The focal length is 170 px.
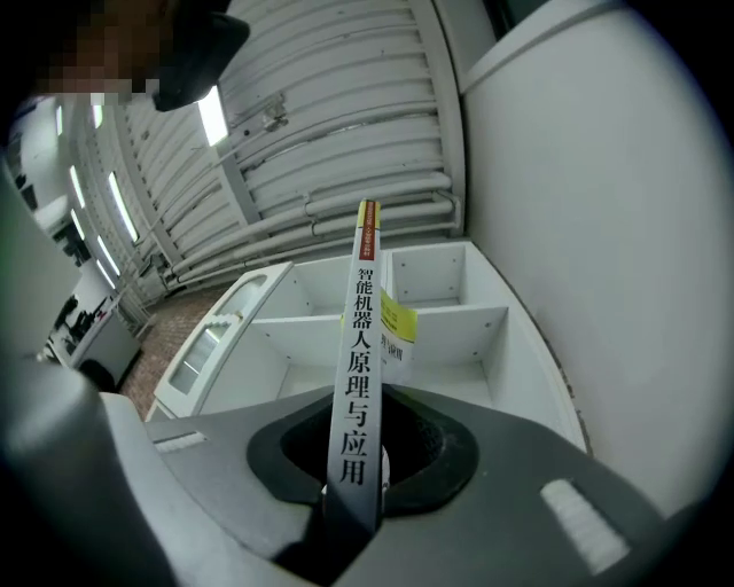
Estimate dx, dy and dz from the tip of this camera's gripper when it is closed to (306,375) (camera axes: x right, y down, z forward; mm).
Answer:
(-205, 228, 452)

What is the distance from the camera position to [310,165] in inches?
50.08

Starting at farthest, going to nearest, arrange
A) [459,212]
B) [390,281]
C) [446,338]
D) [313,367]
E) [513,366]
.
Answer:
[459,212] > [313,367] > [390,281] > [446,338] > [513,366]

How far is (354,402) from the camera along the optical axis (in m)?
0.066

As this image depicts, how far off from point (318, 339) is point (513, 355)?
47.9 centimetres

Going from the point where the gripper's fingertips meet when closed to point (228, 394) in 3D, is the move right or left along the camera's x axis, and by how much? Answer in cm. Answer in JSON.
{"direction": "left", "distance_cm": 35.3}

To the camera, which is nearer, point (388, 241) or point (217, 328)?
point (217, 328)

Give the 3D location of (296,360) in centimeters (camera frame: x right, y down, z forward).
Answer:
(-25.0, 23.0, 56.7)

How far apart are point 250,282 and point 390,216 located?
0.915 meters

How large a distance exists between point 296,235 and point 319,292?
0.742m

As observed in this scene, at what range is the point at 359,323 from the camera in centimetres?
8.4

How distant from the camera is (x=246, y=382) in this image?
407mm

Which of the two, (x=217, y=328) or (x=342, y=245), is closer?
(x=217, y=328)

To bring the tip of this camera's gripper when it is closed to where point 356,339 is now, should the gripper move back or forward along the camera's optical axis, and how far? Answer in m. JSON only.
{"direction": "back", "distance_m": 0.027}

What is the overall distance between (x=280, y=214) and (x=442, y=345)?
4.437 ft

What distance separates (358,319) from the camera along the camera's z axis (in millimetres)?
86

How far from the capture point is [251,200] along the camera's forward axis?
1.451 meters

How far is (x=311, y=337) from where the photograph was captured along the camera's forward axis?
0.461m

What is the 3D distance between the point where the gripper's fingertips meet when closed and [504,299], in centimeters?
39.8

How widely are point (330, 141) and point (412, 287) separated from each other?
1412mm

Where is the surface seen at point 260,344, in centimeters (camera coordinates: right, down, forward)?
(-33.6, 15.6, 48.8)

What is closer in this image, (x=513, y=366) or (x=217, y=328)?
(x=513, y=366)

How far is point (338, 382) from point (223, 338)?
0.526 m

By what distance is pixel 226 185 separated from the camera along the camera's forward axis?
1.174 m

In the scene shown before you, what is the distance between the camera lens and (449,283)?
2.144 feet

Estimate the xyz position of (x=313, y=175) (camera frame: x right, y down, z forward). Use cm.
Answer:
(-47.5, -105.5, 132.6)

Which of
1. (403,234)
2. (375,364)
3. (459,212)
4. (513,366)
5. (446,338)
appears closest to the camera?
(375,364)
